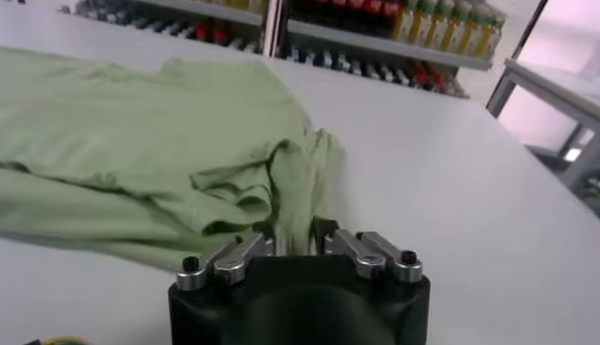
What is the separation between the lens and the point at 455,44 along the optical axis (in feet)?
4.540

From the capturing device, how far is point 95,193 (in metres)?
0.250

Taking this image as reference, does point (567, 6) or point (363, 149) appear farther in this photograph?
point (567, 6)

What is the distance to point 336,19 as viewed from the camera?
1379 mm

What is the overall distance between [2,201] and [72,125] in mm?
119

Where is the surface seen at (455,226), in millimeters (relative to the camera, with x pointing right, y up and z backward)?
(149, -52, -315)

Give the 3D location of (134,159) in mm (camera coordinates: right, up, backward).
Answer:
(-146, 11, -292)

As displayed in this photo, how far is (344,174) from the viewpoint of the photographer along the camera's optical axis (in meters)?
0.351

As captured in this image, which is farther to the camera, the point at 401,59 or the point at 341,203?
the point at 401,59

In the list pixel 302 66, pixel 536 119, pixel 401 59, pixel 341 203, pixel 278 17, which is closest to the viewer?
pixel 341 203

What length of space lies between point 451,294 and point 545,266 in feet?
0.383

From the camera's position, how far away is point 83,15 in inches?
54.37

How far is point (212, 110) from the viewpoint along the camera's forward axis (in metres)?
0.404

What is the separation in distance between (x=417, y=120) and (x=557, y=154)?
2.390 m

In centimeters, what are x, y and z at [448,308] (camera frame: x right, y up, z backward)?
(10.6, -9.7, -23.4)

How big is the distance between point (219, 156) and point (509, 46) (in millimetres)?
1824

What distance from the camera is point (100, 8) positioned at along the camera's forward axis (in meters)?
1.486

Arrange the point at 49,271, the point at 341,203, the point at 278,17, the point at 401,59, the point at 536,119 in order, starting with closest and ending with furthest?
the point at 49,271
the point at 341,203
the point at 278,17
the point at 401,59
the point at 536,119

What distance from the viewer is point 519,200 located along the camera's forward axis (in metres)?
0.377

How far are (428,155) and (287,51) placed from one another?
121.8 centimetres

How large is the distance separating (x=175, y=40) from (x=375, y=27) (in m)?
1.012

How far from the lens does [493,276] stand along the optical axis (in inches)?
10.58

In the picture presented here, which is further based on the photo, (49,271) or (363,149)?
(363,149)
